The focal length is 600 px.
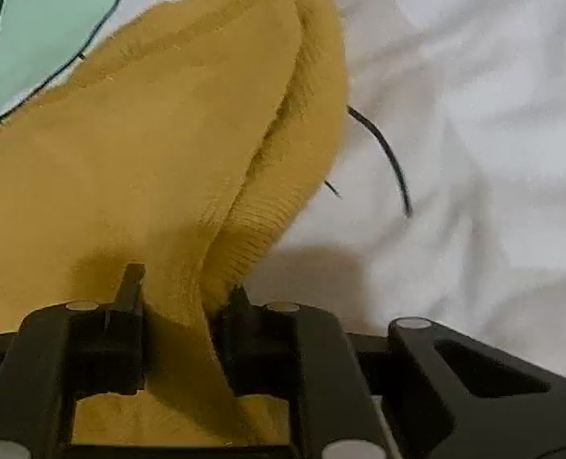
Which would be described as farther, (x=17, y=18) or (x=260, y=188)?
(x=17, y=18)

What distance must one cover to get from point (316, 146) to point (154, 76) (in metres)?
0.087

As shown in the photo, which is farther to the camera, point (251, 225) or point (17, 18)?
point (17, 18)

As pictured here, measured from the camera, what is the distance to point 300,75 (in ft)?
0.540

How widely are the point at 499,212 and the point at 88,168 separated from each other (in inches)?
5.60

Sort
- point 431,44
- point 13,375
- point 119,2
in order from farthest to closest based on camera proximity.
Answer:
point 119,2 → point 431,44 → point 13,375

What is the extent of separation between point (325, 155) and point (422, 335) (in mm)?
81

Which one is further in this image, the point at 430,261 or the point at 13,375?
the point at 430,261

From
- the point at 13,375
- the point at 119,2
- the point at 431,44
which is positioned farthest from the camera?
the point at 119,2

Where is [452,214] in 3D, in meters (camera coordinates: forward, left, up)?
(0.168, -0.049, 0.003)

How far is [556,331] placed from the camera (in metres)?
0.143

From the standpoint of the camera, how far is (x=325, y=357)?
0.280 ft

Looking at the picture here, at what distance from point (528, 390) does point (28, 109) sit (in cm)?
22.8

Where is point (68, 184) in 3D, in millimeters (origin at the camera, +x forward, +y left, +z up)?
(212, 79, 16)

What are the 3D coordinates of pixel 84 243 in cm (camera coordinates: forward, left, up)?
(19.9, 6.8, -0.6)

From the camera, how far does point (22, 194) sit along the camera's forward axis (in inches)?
8.63

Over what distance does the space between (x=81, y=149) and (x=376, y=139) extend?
0.109 m

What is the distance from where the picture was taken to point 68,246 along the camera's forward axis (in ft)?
0.662

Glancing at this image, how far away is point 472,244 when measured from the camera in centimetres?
16.2

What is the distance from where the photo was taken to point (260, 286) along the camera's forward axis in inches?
6.66

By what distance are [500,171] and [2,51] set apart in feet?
0.872

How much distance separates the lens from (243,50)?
19.4 centimetres

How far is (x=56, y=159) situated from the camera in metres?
0.218
